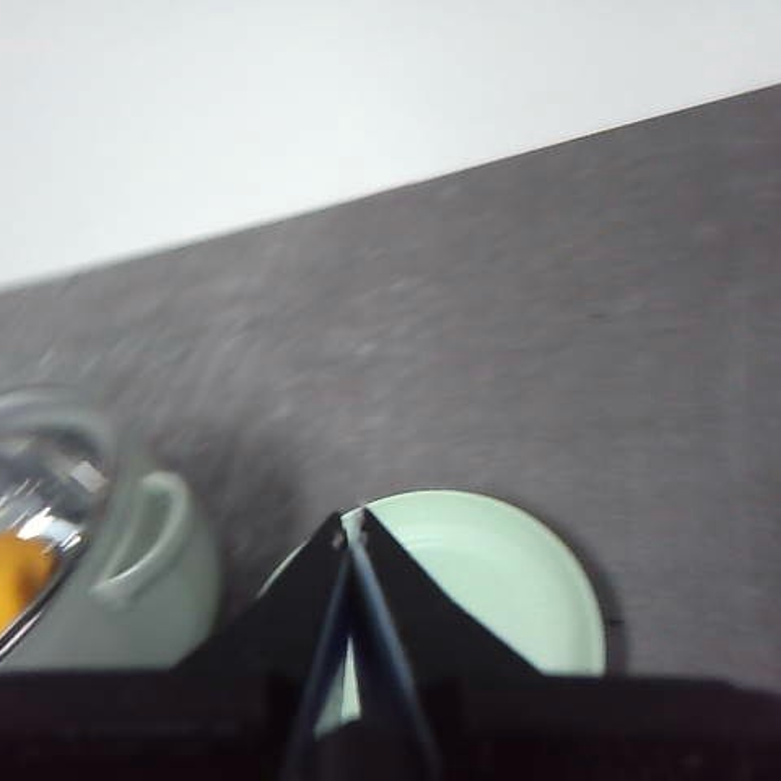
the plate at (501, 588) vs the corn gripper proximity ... plate
